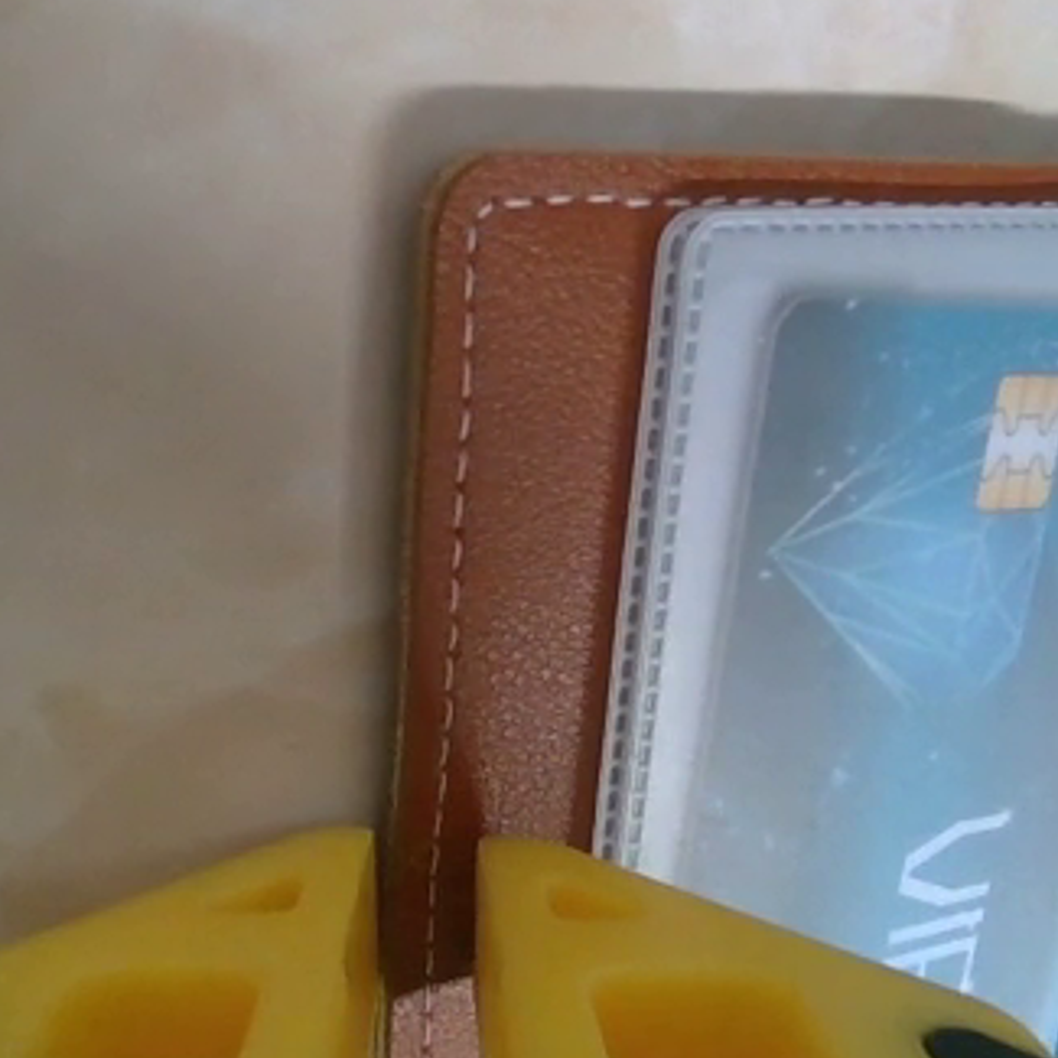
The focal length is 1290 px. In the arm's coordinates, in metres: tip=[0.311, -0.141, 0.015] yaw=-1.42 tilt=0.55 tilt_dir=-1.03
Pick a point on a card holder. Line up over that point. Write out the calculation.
Card holder: at (519, 483)
Where the gripper would land: (428, 895)
Offset right in the picture ~ 0.005 m
Offset up in the picture ~ 0.032 m
Picture right, in the arm's axes = (cos(yaw), sin(yaw)) = (cos(-1.42), sin(-1.42)) = (0.150, -0.989)
Picture up, in the arm's axes = (-sin(yaw), cos(yaw)) = (0.989, 0.150)
Move = offset right * picture right + offset up * picture up = 0.005 * (0.150, -0.989) + 0.032 * (0.989, 0.150) = (0.032, 0.000) m
Target = tip + move = (0.311, -0.141) + (0.032, 0.000) = (0.343, -0.141) m
Distance to move = sqrt(0.032**2 + 0.000**2) = 0.032 m
Already lined up (within 0.02 m)? 0.032 >= 0.02, so no
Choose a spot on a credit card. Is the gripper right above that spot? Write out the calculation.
Credit card: at (926, 613)
Where the gripper would land: (428, 895)
Offset right in the picture ~ 0.040 m
Offset up in the picture ~ 0.017 m
Picture right, in the arm's axes = (cos(yaw), sin(yaw)) = (cos(-1.42), sin(-1.42)) = (0.150, -0.989)
Picture up, in the arm's axes = (-sin(yaw), cos(yaw)) = (0.989, 0.150)
Move = offset right * picture right + offset up * picture up = 0.040 * (0.150, -0.989) + 0.017 * (0.989, 0.150) = (0.023, -0.037) m
Target = tip + move = (0.311, -0.141) + (0.023, -0.037) = (0.334, -0.178) m
Distance to move = sqrt(0.023**2 + (-0.037)**2) = 0.044 m
Lined up (within 0.02 m)? 0.044 >= 0.02, so no
